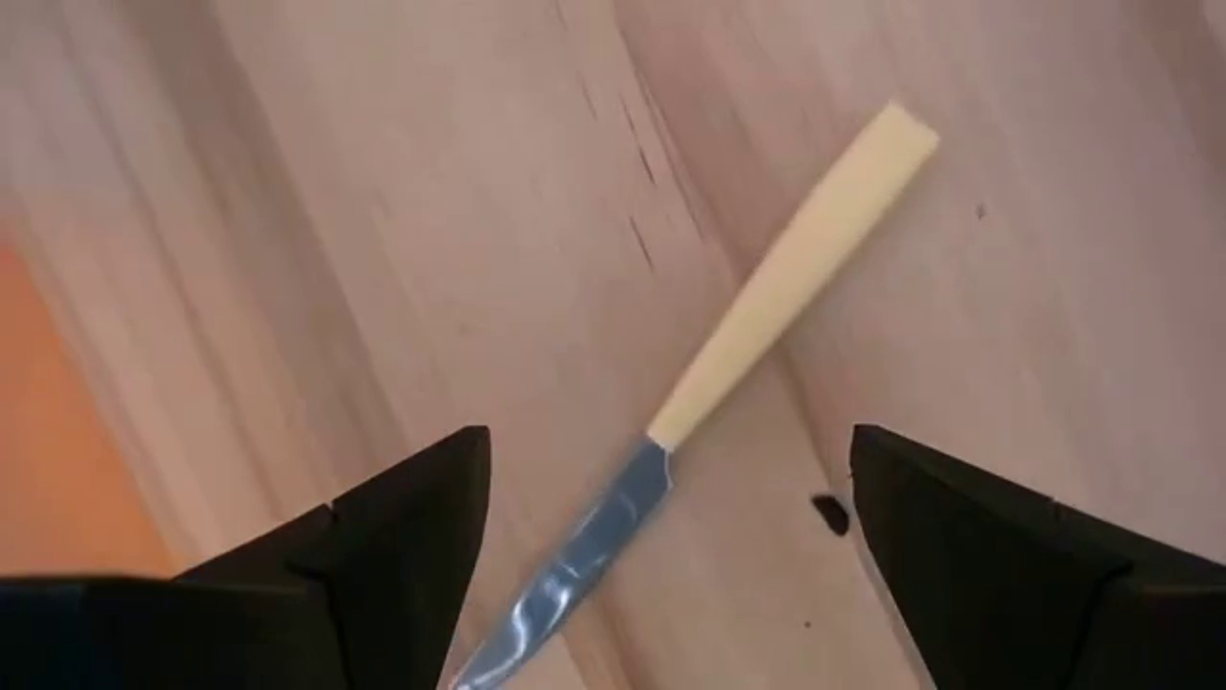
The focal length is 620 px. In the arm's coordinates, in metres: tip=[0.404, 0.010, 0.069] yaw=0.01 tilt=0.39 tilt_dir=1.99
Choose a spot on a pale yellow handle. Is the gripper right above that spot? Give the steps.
Pale yellow handle: pixel (849, 200)
Where the gripper would land: (693, 420)
Gap right in the picture ≈ 0.043 m
Gap up in the picture ≈ 0.061 m
Picture right, in the arm's axes = (cos(yaw), sin(yaw)) = (cos(0.01), sin(0.01)) = (1.000, 0.010)
Picture up, in the arm's axes = (-sin(yaw), cos(yaw)) = (-0.010, 1.000)
Move = gap right × picture right + gap up × picture up = 0.043 × (1.000, 0.010) + 0.061 × (-0.010, 1.000) = (0.042, 0.061) m
New position = tip + move = (0.404, 0.010) + (0.042, 0.061) = (0.446, 0.071) m
Distance to move = √(0.042² + 0.061²) = 0.074 m
Lined up (within 0.02 m)? 0.074 ≥ 0.02, so no
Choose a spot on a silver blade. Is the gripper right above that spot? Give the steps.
Silver blade: pixel (636, 491)
Where the gripper would land: (693, 420)
Gap right in the picture ≈ -0.016 m
Gap up in the picture ≈ -0.022 m
Picture right, in the arm's axes = (cos(yaw), sin(yaw)) = (cos(0.01), sin(0.01)) = (1.000, 0.010)
Picture up, in the arm's axes = (-sin(yaw), cos(yaw)) = (-0.010, 1.000)
Move = gap right × picture right + gap up × picture up = -0.016 × (1.000, 0.010) + (-0.022) × (-0.010, 1.000) = (-0.016, -0.022) m
New position = tip + move = (0.404, 0.010) + (-0.016, -0.022) = (0.388, -0.012) m
Distance to move = √((-0.016)² + (-0.022)²) = 0.027 m
Lined up (within 0.02 m)? 0.027 ≥ 0.02, so no
